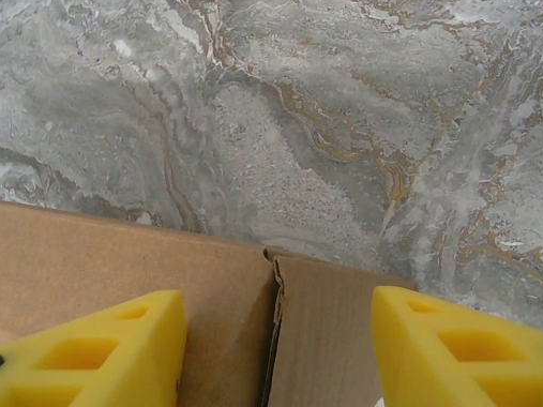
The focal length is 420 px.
> State the distance between the gripper fingertips and the cardboard @ (278, 334).
1.1cm
